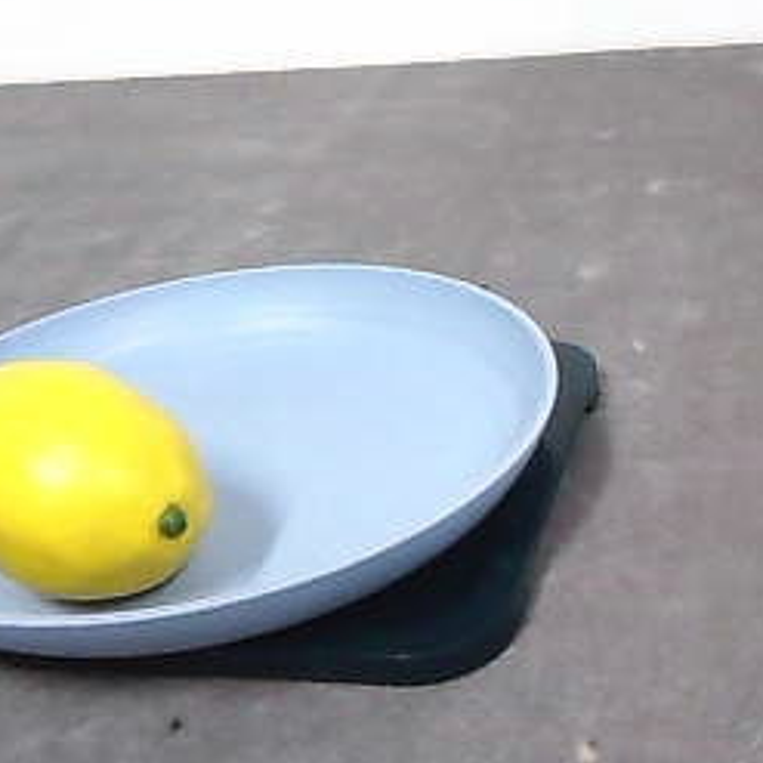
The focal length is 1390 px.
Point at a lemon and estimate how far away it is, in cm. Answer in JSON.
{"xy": [72, 480], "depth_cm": 32.8}
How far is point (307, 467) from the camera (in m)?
0.400
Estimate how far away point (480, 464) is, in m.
0.381
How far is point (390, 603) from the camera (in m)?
0.350
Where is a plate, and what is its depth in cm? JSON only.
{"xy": [366, 406], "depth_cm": 42.4}
